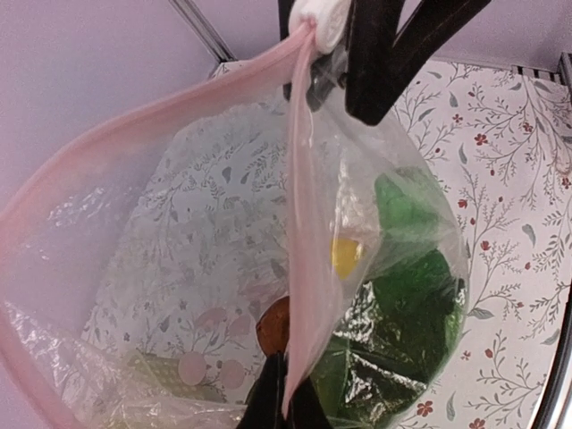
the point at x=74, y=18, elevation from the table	0.315 metres
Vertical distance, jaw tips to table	0.246 metres
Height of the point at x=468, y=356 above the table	0.000 metres
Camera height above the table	0.344 metres
